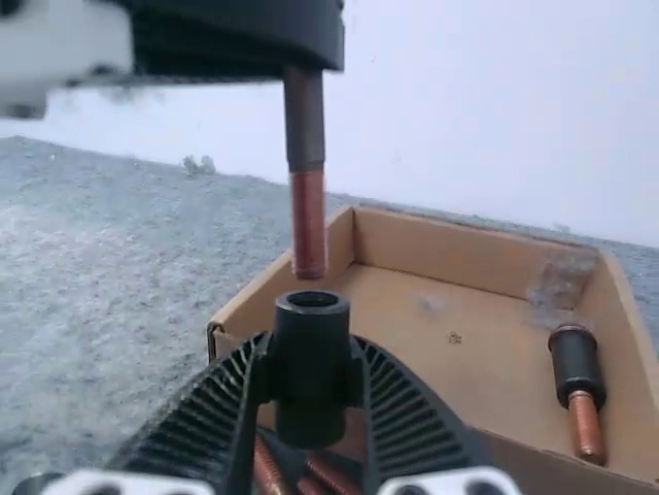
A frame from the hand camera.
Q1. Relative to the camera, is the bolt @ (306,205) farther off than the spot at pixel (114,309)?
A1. Nope.

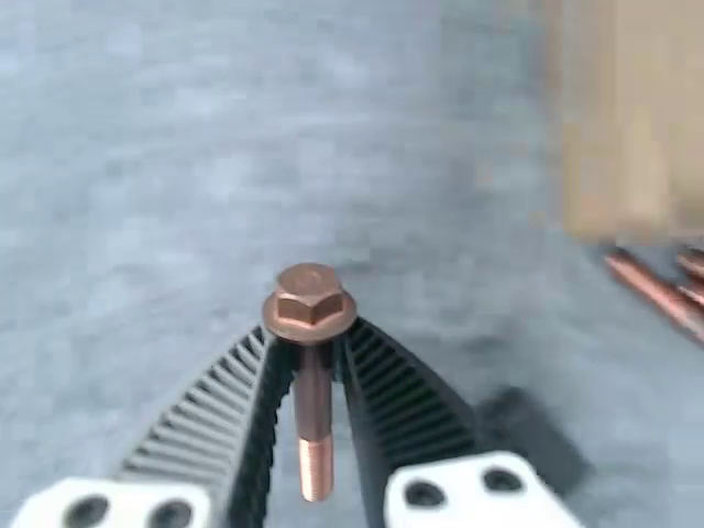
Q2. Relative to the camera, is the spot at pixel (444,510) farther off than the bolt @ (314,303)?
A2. Nope.

